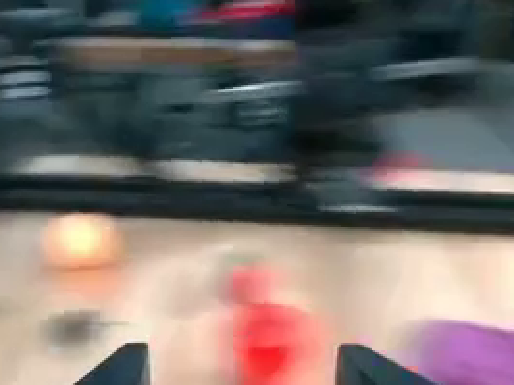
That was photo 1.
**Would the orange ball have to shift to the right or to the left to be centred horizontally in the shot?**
right

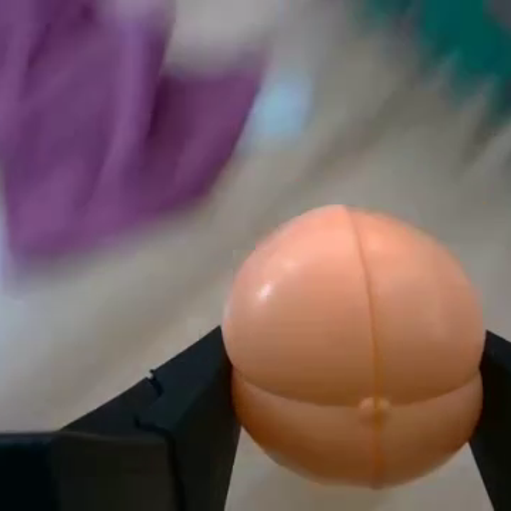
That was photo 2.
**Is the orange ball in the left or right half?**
right

